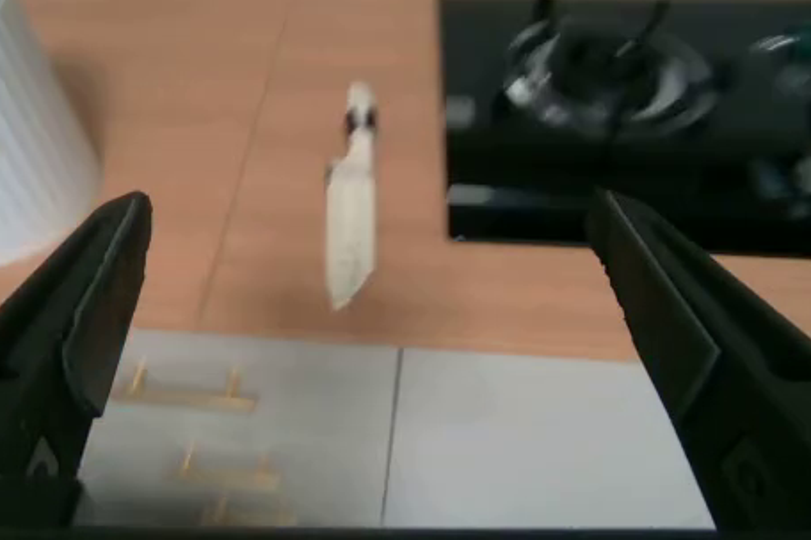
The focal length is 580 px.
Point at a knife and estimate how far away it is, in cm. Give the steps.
Location: (351, 183)
Edge pixels: (326, 196), (374, 196)
Span in the image = 374 - 326 = 48 px
Real span ~ 4.1 cm
Distance from the camera = focal length * real span / span in the image = 580 * 4.1 / 48 = 49.5 cm
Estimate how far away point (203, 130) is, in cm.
57.5
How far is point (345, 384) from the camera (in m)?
0.412
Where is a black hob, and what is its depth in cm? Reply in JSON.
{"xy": [701, 103], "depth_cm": 55.9}
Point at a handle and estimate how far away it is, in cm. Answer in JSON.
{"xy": [196, 398], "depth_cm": 41.2}
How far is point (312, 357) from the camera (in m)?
0.424
